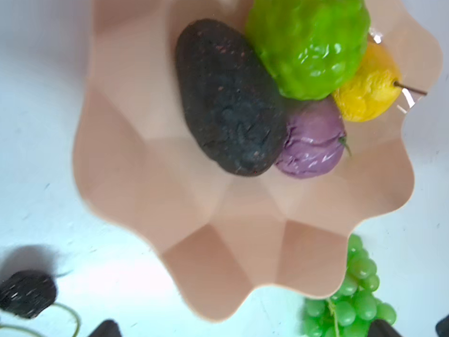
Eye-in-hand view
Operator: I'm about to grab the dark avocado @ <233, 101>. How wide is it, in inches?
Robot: It's about 2.1 inches across.
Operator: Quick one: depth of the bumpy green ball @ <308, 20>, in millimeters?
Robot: Looks like 167 millimeters.
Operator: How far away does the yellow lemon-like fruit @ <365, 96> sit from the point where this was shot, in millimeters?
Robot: Its depth is about 213 millimeters.
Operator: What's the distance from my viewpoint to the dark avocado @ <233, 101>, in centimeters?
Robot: The dark avocado @ <233, 101> sits about 17.1 centimeters away.
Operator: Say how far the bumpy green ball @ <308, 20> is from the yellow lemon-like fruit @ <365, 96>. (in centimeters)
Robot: Roughly 7.2 centimeters.
